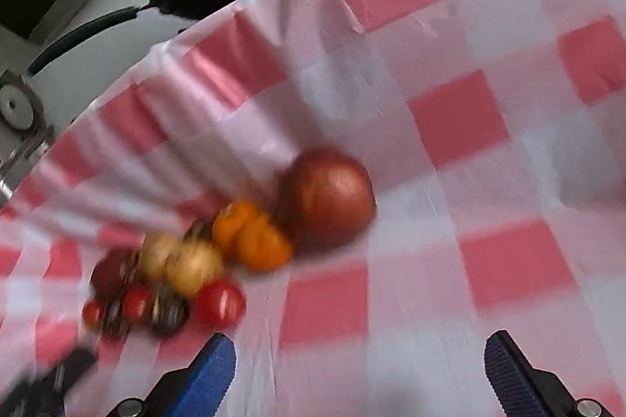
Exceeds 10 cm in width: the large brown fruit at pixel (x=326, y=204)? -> Nope.
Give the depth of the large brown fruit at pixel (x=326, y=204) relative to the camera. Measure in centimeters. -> 19.9 cm.
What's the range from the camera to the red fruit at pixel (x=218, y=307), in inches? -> 7.9 in.
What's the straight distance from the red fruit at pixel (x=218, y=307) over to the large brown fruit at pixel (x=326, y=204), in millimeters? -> 91 mm.
